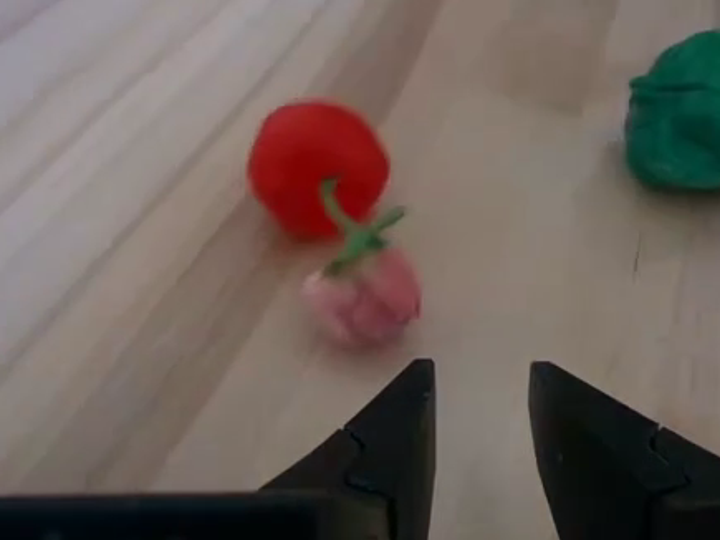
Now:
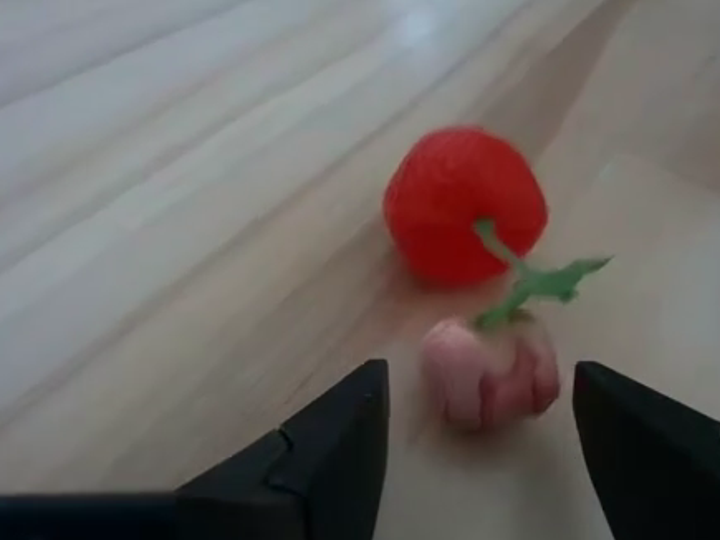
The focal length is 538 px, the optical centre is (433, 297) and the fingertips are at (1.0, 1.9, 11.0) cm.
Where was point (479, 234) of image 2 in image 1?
[322, 197]
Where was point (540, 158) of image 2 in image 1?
[392, 106]
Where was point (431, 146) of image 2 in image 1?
[277, 123]
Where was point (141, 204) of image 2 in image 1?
[34, 209]
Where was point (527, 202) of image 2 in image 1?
[367, 161]
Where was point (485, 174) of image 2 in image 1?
[327, 141]
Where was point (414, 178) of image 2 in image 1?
[265, 153]
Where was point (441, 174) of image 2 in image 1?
[287, 148]
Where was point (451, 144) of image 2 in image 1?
[294, 120]
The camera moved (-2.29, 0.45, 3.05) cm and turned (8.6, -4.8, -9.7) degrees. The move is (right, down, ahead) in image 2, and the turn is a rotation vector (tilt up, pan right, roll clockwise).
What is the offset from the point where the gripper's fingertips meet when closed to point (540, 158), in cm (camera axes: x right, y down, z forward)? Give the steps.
Same point in image 1: (392, 106)
Lens distortion: small
Corrected for the turn = (392, 106) rotated by (-8.6, 4.8, 9.7) degrees = (463, 192)
Parallax in x = 463 - 540 = -77 px
Pixels from centre = 463 - 433 = 30 px
Depth = (focal length * move right - pixels from centre * move ahead) / parallax = (538 * (-2.29) - 30 * 3.05) / (-77) = (-1232.02 - 91.5) / (-77) = -1323.52 / (-77) = 17.2 cm
Right of the camera = (x - centre x) * depth / focal length = (540 - 433) * 17.2 / 538 = 3.4 cm
Down from the camera = (y - centre y) * depth / focal length = (158 - 297) * 17.2 / 538 = -4.4 cm
From the fingertips = (right, down, depth) - fingertips = (3.4, -4.4, 17.2) - (1.0, 1.9, 11.0) = (2.4, -6.3, 6.2) cm
Between the fingers? no
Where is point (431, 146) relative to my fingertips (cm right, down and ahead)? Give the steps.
Same point in image 1: (277, 123)
Lens distortion: small
Corrected for the turn = (277, 123) rotated by (-8.6, 4.8, 9.7) degrees = (353, 192)
Parallax in x = 353 - 431 = -78 px
Pixels from centre = 353 - 433 = -80 px
Depth = (focal length * move right - pixels from centre * move ahead) / parallax = (538 * (-2.29) - (-80) * 3.05) / (-78) = (-1232.02 - (-244)) / (-78) = -988.02 / (-78) = 12.7 cm
Right of the camera = (x - centre x) * depth / focal length = (431 - 433) * 12.7 / 538 = 0.0 cm
Down from the camera = (y - centre y) * depth / focal length = (146 - 297) * 12.7 / 538 = -3.6 cm
From the fingertips = (right, down, depth) - fingertips = (0.0, -3.6, 12.7) - (1.0, 1.9, 11.0) = (-1.0, -5.5, 1.7) cm
Between the fingers? no
